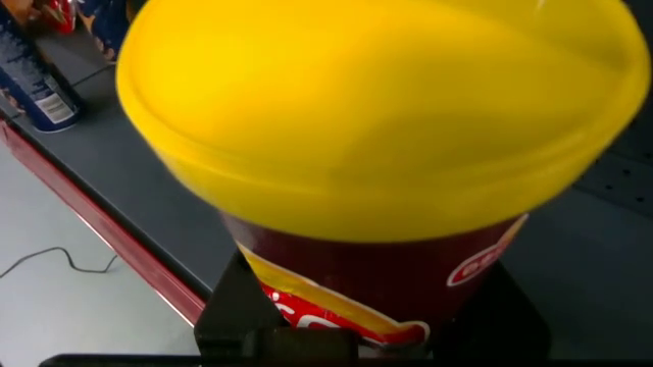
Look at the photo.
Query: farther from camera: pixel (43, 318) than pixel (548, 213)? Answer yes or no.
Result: yes
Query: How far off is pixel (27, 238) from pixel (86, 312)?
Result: 45.8 cm
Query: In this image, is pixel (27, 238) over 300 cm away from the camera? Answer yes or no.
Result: no
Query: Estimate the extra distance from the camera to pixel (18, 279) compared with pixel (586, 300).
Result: 99.7 cm
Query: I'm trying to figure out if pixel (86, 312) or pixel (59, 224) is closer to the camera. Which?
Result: pixel (86, 312)
